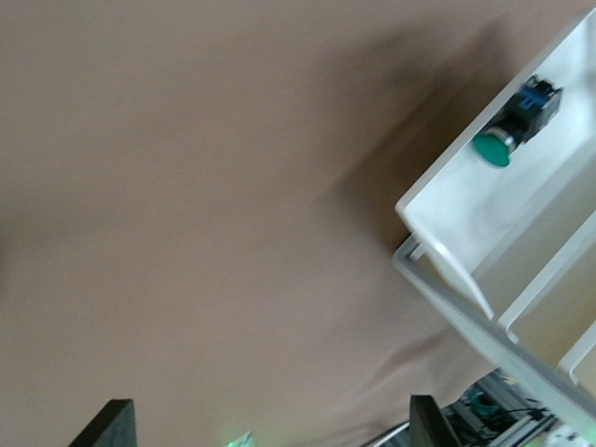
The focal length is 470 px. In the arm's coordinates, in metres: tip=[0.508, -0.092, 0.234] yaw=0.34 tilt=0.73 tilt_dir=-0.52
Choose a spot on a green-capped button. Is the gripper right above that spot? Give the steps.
Green-capped button: at (515, 128)
Where the gripper would land: (120, 155)
Error right in the picture ~ 0.294 m
Error up in the picture ~ -0.009 m, ignoring height (the point only appears above the landing spot because of the viewpoint)
Picture right, in the arm's axes = (cos(yaw), sin(yaw)) = (cos(0.34), sin(0.34)) = (0.943, 0.333)
Picture up, in the arm's axes = (-sin(yaw), cos(yaw)) = (-0.333, 0.943)
Move = error right * picture right + error up * picture up = 0.294 * (0.943, 0.333) + (-0.009) * (-0.333, 0.943) = (0.280, 0.089) m
New position = tip + move = (0.508, -0.092) + (0.280, 0.089) = (0.788, -0.003) m
Length of the move = sqrt(0.280**2 + 0.089**2) = 0.294 m
Lined up (within 0.02 m)? 0.294 >= 0.02, so no
